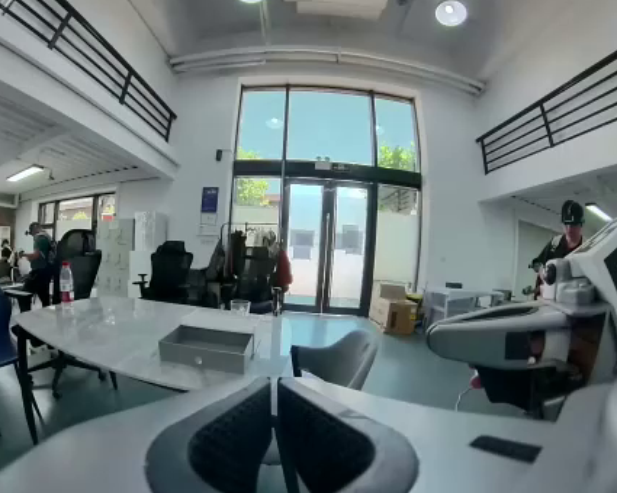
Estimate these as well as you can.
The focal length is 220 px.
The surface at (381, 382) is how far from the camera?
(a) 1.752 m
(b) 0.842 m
(a) 1.752 m
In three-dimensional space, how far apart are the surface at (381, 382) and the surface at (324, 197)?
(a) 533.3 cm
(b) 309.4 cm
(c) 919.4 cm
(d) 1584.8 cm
(b) 309.4 cm
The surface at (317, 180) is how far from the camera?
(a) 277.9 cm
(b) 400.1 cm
(b) 400.1 cm
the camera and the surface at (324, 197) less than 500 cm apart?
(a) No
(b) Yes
(b) Yes
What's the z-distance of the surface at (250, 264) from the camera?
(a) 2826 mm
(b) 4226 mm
(a) 2826 mm
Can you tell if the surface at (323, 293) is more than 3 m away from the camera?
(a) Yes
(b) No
(a) Yes
